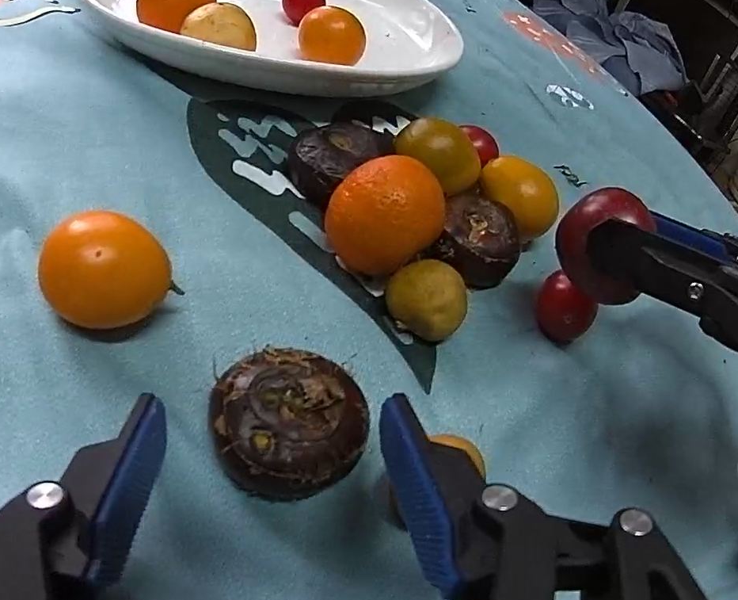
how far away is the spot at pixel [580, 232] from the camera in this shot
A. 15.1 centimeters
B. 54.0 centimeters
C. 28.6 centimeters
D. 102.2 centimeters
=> A. 15.1 centimeters
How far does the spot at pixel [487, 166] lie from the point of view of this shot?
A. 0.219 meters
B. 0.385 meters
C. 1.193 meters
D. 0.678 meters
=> A. 0.219 meters
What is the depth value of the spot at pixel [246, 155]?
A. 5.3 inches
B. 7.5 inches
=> B. 7.5 inches
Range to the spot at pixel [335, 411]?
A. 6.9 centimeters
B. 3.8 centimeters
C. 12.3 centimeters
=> C. 12.3 centimeters
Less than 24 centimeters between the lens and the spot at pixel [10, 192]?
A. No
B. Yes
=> B. Yes
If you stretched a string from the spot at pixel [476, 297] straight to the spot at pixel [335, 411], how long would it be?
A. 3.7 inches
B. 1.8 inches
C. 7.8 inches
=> A. 3.7 inches
